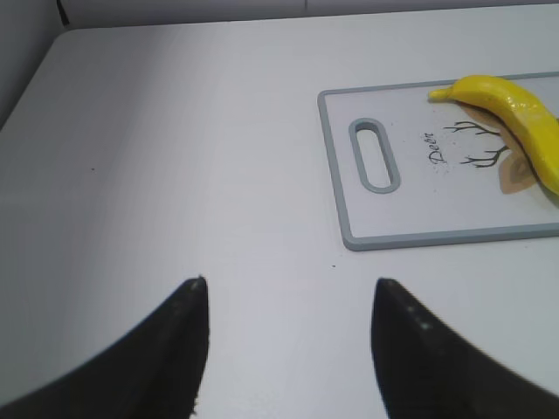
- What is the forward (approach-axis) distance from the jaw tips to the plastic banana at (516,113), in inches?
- ~13.8 inches.
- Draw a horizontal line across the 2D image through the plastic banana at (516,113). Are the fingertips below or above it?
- Below.
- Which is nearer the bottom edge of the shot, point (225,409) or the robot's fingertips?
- Point (225,409).
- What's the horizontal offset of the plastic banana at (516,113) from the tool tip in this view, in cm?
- 23.9 centimetres to the right.
